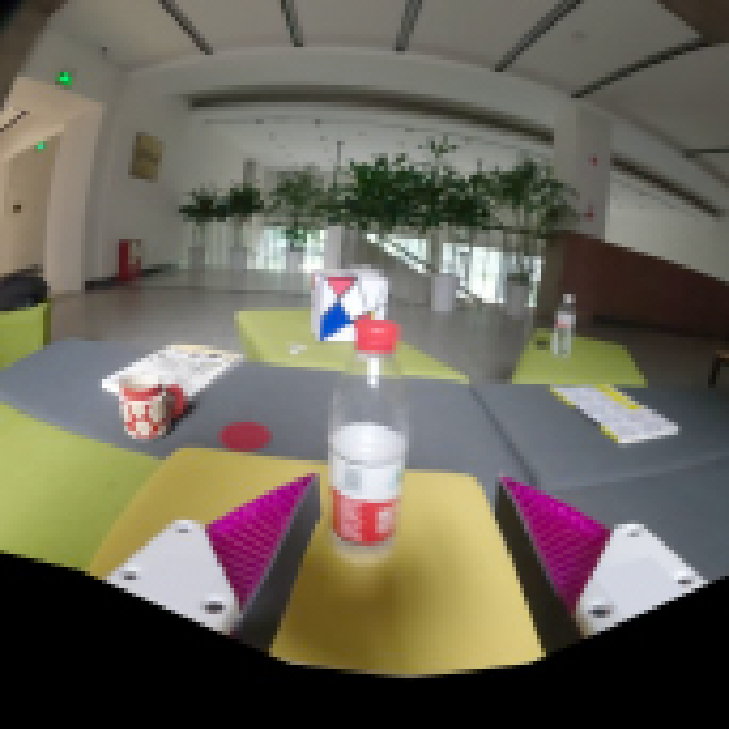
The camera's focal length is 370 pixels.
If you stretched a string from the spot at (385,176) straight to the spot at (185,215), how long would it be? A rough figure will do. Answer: 396cm
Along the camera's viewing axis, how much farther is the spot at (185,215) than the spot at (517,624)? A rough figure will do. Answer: 529cm
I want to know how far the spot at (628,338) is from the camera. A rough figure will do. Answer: 393cm
